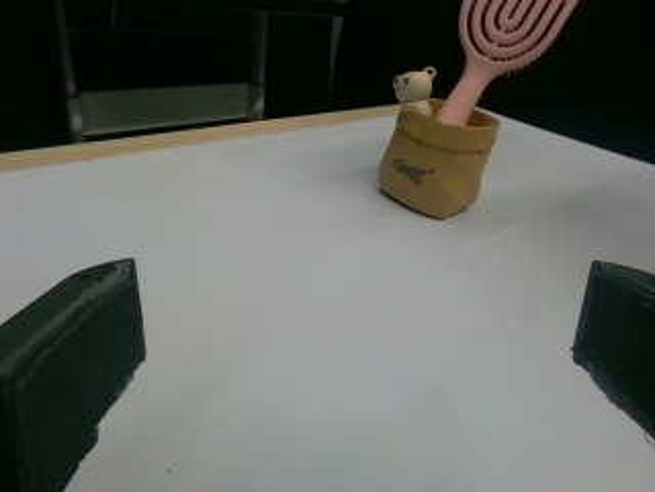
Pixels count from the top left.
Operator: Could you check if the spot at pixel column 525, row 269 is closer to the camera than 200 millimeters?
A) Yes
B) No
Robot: B
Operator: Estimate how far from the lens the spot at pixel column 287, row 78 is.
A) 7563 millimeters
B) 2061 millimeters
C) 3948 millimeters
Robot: B
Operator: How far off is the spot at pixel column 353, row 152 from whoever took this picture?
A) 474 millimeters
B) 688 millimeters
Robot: A
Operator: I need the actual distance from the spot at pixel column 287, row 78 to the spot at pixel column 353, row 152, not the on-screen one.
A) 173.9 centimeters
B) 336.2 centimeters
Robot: A
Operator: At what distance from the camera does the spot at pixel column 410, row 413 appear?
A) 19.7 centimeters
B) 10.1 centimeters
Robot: A
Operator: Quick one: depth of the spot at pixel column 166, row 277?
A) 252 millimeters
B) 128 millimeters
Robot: A
